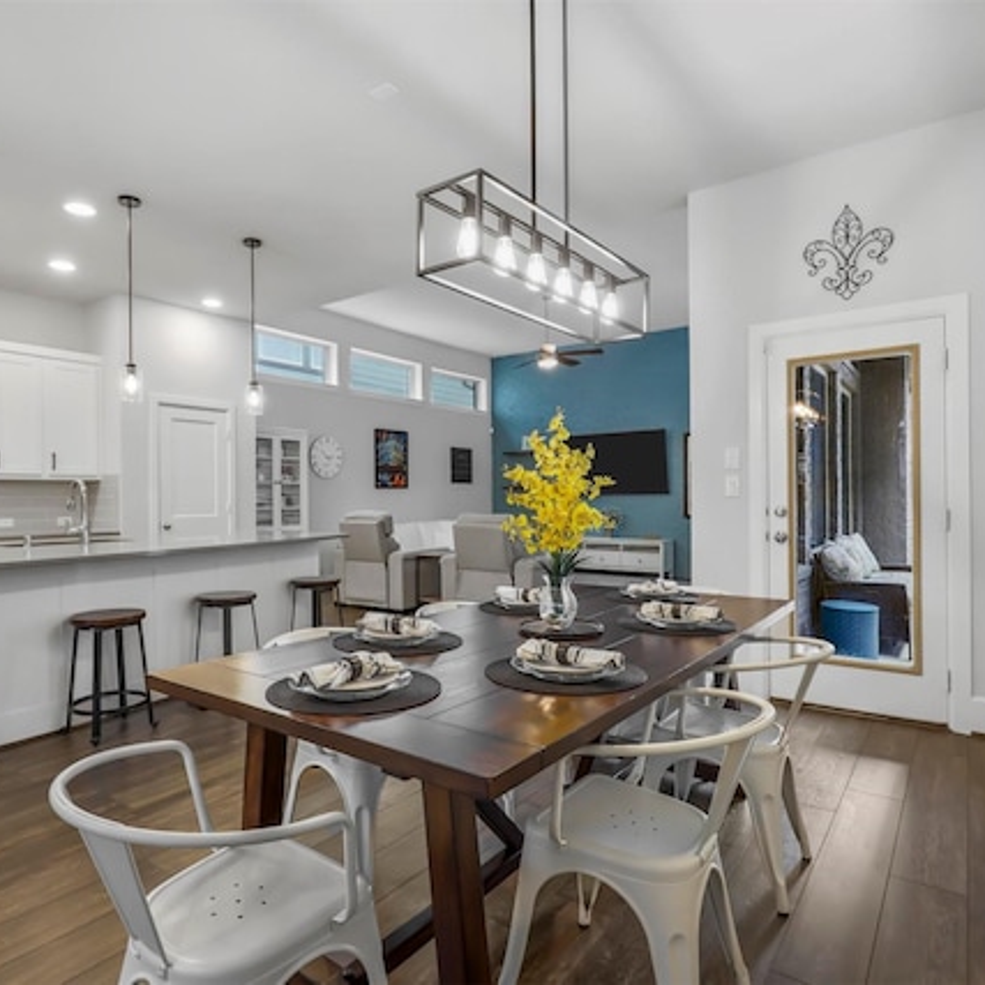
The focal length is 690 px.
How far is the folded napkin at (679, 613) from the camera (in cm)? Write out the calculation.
Edge pixels: (637, 611), (721, 614)
True size ≈ 28.9 cm
Apparent size = √((721 − 637)² + (614 − 611)²) = 84 px
Depth = focal length × true size / apparent size = 690 × 28.9 / 84 = 237.4 cm
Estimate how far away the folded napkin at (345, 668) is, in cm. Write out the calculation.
Edge pixels: (294, 679), (404, 665)
True size ≈ 26.1 cm
Apparent size = √((404 − 294)² + (679 − 665)²) = 111 px
Depth = focal length × true size / apparent size = 690 × 26.1 / 111 = 162.2 cm
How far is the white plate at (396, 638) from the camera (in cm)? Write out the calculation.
Edge pixels: (354, 636), (438, 637)
True size ≈ 25.6 cm
Apparent size = √((438 − 354)² + (637 − 636)²) = 84 px
Depth = focal length × true size / apparent size = 690 × 25.6 / 84 = 210.3 cm
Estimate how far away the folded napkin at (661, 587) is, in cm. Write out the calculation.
Edge pixels: (622, 590), (689, 587)
True size ≈ 28.2 cm
Apparent size = √((689 − 622)² + (590 − 587)²) = 67 px
Depth = focal length × true size / apparent size = 690 × 28.2 / 67 = 290.4 cm
